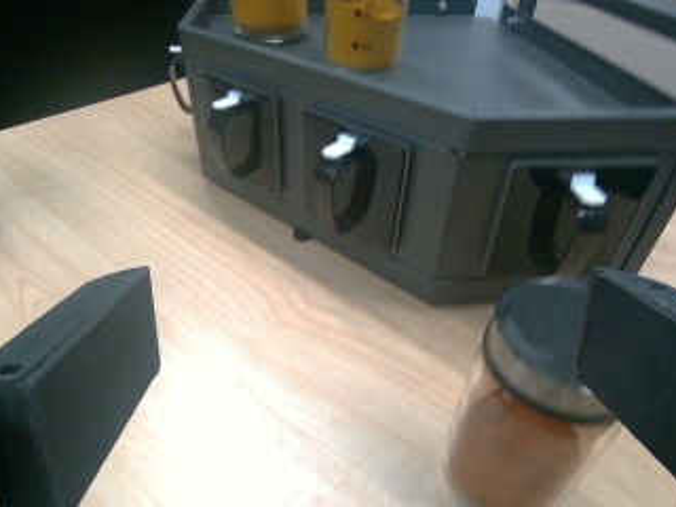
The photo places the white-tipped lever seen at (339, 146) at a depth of 10.7 in.
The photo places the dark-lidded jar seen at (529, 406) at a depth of 6.3 in.
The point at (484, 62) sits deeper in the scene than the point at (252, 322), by 3.8 in.
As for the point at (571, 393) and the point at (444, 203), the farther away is the point at (444, 203).
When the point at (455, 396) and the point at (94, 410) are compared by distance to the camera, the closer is the point at (94, 410).
